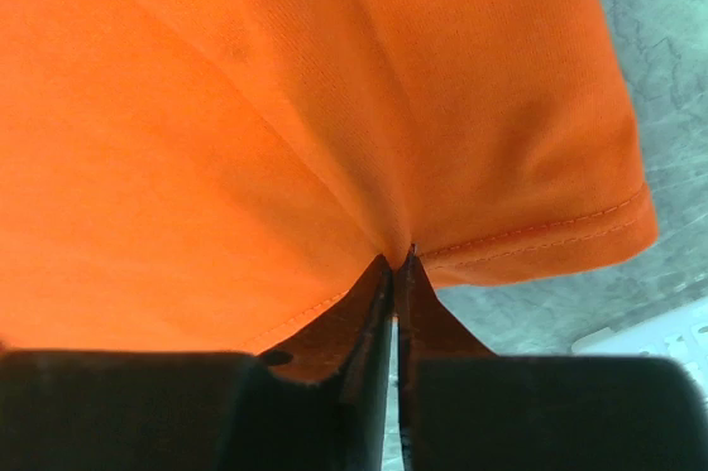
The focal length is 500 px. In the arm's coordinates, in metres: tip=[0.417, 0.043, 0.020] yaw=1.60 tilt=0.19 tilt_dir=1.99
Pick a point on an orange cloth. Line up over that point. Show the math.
Orange cloth: pixel (259, 97)
Going straight down, the gripper lands at: (394, 250)
Error right in the picture ≈ -0.027 m
Error up in the picture ≈ 0.060 m
Picture right, in the arm's axes = (cos(yaw), sin(yaw)) = (cos(1.60), sin(1.60)) = (-0.029, 1.000)
Picture up, in the arm's axes = (-sin(yaw), cos(yaw)) = (-1.000, -0.029)
Move = error right × picture right + error up × picture up = -0.027 × (-0.029, 1.000) + 0.060 × (-1.000, -0.029) = (-0.059, -0.029) m
Goal = tip + move = (0.417, 0.043) + (-0.059, -0.029) = (0.358, 0.014) m
Distance to move = √((-0.059)² + (-0.029)²) = 0.066 m
Lined up before moving (within 0.02 m)? 0.066 ≥ 0.02, so no
